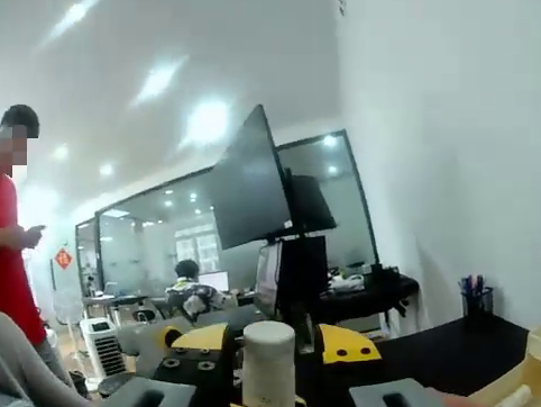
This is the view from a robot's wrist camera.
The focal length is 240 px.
**dist pixel (161, 286) to pixel (340, 101)?
1) 6.7 metres
2) 3.3 metres**
2

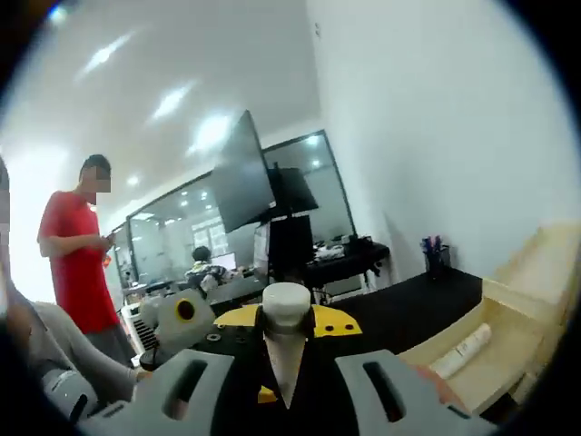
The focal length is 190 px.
**dist pixel (257, 251) to pixel (318, 140)?
1) 0.2 metres
2) 0.5 metres
3) 2.1 metres
4) 1.0 metres**
3

